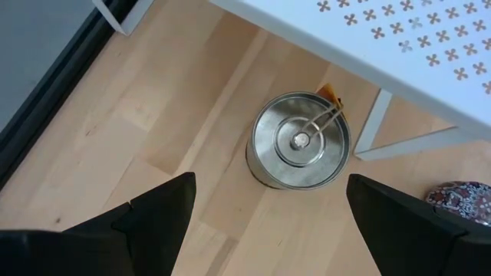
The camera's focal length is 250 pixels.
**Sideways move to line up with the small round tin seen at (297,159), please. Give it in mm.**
right: 28

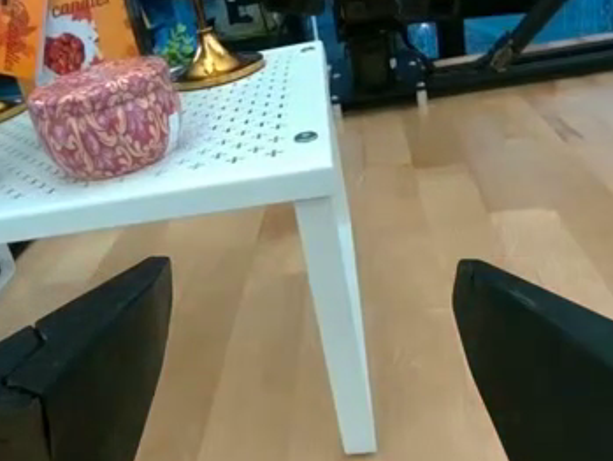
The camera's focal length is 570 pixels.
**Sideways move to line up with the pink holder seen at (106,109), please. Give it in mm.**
left: 70

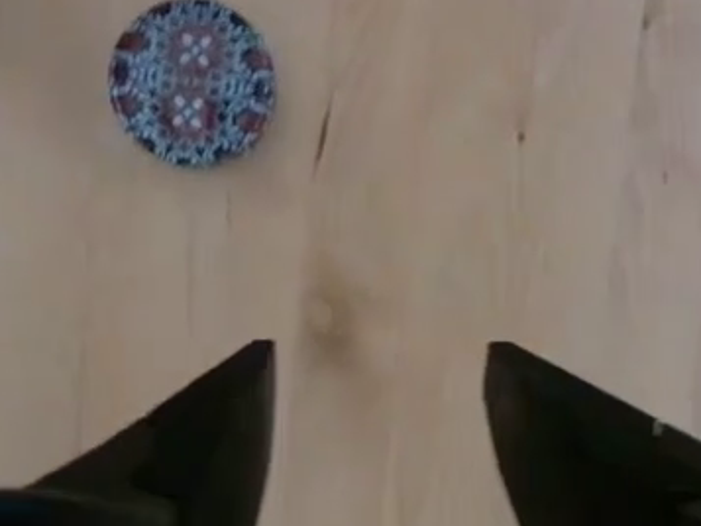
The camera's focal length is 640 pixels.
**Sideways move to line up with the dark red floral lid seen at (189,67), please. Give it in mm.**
left: 60

